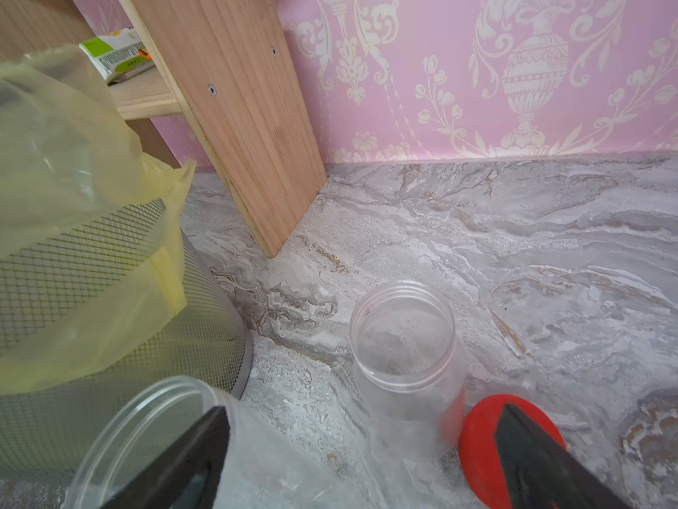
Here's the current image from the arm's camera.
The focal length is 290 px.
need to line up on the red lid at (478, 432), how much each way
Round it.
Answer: 0.09 m right, 0.11 m down
